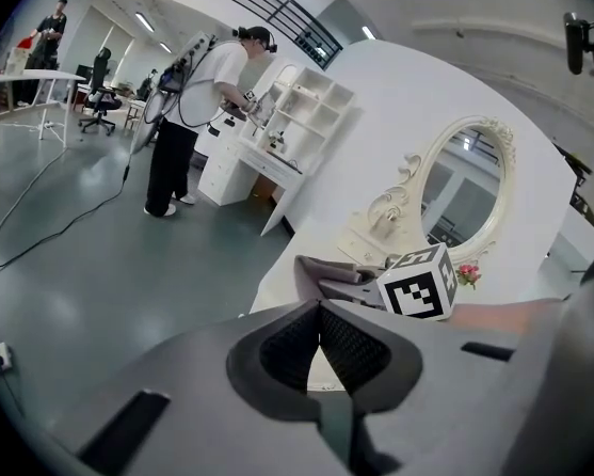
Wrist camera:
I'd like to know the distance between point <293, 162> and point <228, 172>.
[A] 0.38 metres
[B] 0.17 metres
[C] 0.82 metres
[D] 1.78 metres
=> C
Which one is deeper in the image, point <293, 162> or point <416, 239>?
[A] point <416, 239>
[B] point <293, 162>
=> B
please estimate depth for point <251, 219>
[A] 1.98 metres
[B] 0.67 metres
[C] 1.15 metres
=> A
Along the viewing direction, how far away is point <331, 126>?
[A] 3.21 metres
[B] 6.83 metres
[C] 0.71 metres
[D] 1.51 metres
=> D
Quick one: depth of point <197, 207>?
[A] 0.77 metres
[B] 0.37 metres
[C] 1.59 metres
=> C
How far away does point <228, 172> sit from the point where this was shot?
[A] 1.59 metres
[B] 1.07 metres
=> A
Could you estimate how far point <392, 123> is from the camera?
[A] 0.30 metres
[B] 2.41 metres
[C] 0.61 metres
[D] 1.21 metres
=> D
